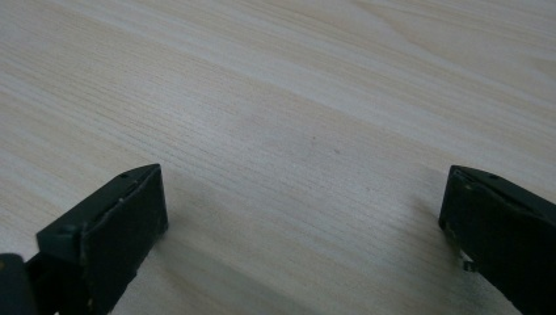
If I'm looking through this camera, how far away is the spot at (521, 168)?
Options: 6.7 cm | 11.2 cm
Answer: 11.2 cm
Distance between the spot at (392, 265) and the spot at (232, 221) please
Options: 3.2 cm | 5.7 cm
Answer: 5.7 cm
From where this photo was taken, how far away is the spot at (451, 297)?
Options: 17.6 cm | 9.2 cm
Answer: 9.2 cm
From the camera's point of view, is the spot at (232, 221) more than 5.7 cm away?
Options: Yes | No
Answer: Yes
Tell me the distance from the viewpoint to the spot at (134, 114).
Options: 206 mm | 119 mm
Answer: 119 mm
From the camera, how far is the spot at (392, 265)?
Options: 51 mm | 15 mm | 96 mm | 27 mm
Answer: 96 mm
